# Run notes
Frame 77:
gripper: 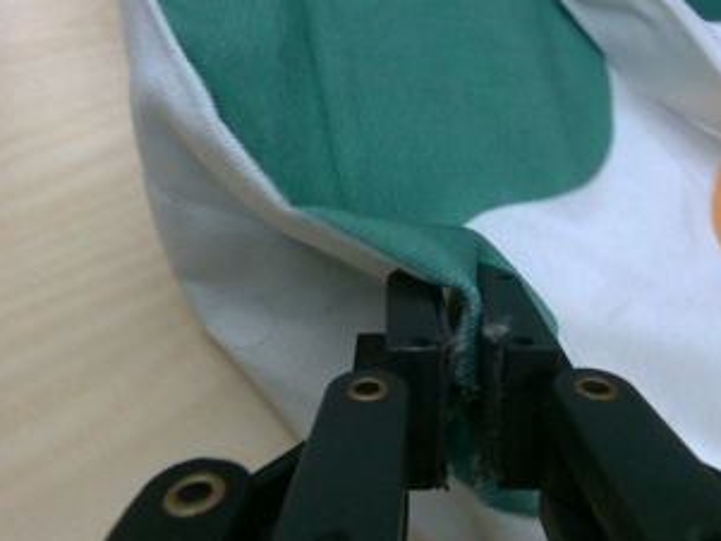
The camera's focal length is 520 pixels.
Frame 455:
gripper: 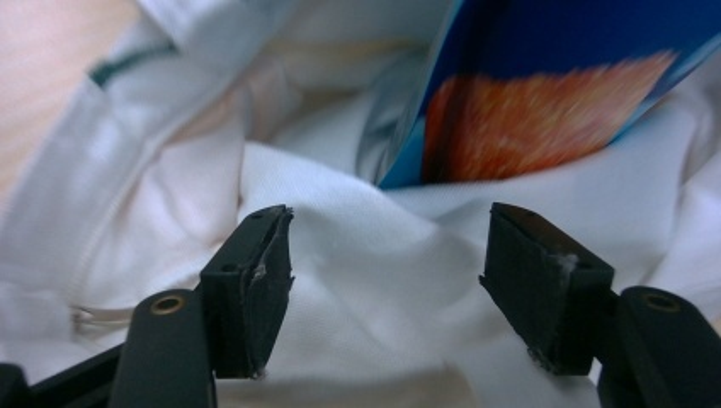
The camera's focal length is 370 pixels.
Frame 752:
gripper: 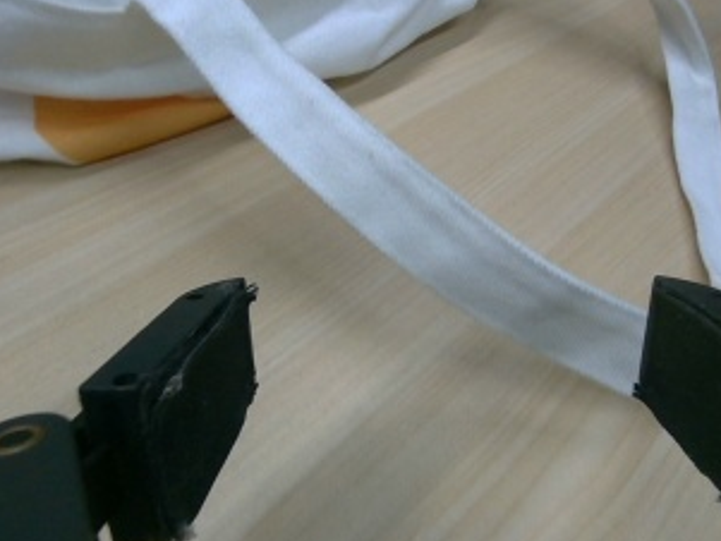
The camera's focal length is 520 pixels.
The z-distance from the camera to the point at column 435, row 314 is 18.0 cm.
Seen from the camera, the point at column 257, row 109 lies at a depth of 14.5 cm.
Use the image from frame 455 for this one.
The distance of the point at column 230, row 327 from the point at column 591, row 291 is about 6.7 cm.
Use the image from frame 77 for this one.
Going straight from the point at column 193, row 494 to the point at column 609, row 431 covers 4.9 cm.
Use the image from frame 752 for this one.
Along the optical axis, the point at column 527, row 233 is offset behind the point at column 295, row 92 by 5.3 cm.
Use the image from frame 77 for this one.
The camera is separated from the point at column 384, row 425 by 6.3 cm.
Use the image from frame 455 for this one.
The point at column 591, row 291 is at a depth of 6.6 cm.
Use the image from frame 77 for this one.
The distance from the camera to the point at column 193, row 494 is 6.1 cm.
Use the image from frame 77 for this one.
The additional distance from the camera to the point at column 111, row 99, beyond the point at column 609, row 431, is 14.8 cm.
